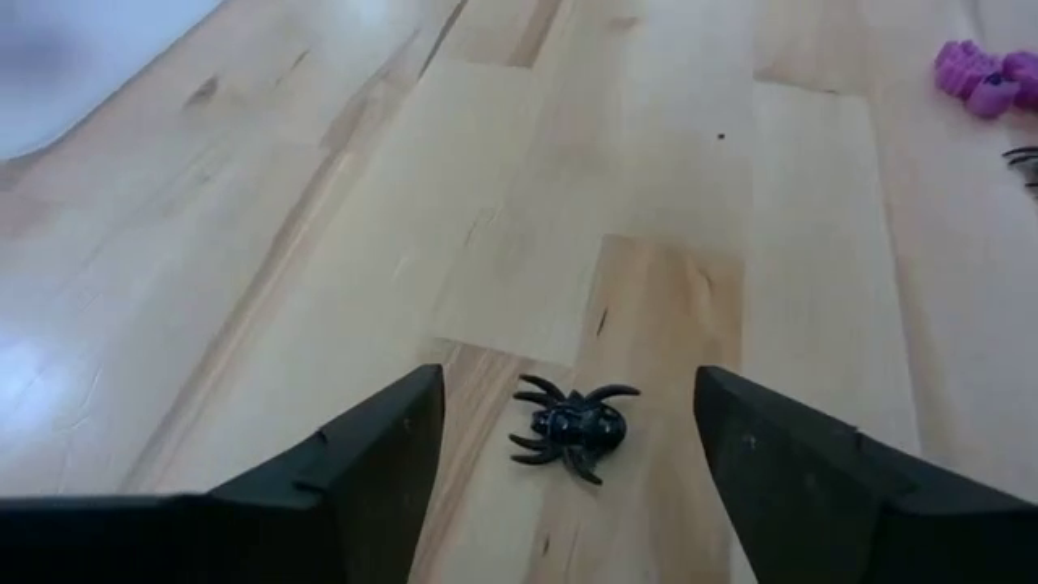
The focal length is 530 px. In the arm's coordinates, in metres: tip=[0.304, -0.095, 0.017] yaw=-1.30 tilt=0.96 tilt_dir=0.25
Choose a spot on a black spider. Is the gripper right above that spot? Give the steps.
Black spider: at (581, 427)
Where the gripper would land: (563, 428)
Offset right in the image ≈ 0.005 m
Offset up in the image ≈ 0.000 m
Image right, in the arm's axes = (cos(yaw), sin(yaw)) = (cos(-1.30), sin(-1.30)) = (0.267, -0.964)
Image up, in the arm's axes = (-sin(yaw), cos(yaw)) = (0.964, 0.267)
Move = offset right × image right + offset up × image up = 0.005 × (0.267, -0.964) + 0.000 × (0.964, 0.267) = (0.001, -0.005) m
Goal = tip + move = (0.304, -0.095) + (0.001, -0.005) = (0.305, -0.100) m
Length of the move = √(0.001² + (-0.005)²) = 0.005 m
Lined up (within 0.02 m)? 0.005 < 0.02, so yes
